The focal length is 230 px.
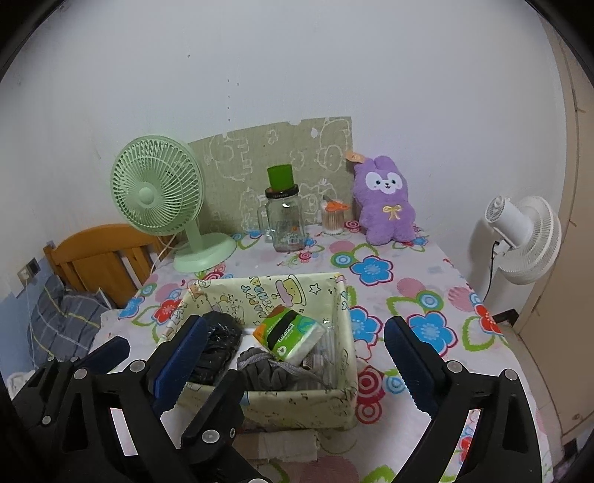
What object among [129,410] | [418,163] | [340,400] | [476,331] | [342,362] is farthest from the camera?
[418,163]

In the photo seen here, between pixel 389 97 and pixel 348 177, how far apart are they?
0.254m

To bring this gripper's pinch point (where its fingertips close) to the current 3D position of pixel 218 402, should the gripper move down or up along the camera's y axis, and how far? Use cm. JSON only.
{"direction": "down", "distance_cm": 2.7}

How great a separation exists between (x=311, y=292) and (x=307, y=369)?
95 mm

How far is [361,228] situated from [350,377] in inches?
18.34

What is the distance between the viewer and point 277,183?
0.453 m

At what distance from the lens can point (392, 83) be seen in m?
0.424

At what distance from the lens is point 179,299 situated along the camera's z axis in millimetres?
423

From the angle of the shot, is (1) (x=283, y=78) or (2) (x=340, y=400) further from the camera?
(1) (x=283, y=78)

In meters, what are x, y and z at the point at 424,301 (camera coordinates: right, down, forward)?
(0.212, 0.077, 0.327)

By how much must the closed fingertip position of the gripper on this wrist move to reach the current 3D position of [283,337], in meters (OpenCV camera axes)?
(-0.013, 0.050, 0.099)

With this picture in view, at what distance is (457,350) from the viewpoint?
0.774 feet

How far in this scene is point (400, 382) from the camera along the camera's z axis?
8.79 inches

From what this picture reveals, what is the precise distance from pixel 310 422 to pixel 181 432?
16.2cm

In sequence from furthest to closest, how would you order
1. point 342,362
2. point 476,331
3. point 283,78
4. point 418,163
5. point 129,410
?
point 418,163 > point 283,78 > point 476,331 > point 342,362 > point 129,410

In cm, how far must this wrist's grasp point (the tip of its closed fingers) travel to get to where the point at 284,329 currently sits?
11.8

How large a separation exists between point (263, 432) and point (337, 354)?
0.123 m

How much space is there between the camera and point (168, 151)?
13.28 inches

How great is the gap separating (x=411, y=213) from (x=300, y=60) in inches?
18.15

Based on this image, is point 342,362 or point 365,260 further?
point 365,260

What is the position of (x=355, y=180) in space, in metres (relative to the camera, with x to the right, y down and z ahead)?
(0.146, -0.181, 0.523)

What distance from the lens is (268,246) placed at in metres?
0.562

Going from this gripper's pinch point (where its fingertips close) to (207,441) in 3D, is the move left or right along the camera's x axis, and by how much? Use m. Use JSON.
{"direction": "left", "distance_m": 0.033}

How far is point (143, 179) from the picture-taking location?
1.115 ft

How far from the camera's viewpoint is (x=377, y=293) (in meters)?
0.367

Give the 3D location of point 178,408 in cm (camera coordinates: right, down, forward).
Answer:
(-15.3, 20.1, 22.1)

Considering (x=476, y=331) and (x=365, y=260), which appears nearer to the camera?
(x=476, y=331)
